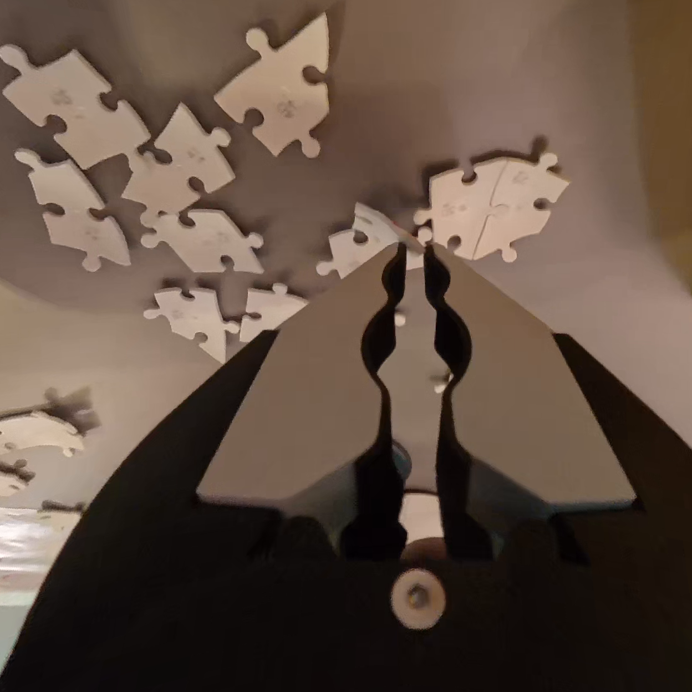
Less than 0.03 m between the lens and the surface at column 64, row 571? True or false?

False

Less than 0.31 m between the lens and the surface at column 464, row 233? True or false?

True

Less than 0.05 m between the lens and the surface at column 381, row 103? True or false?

False

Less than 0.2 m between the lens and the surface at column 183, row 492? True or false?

True

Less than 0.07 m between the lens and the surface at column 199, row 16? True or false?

False

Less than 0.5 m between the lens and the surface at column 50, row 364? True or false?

True

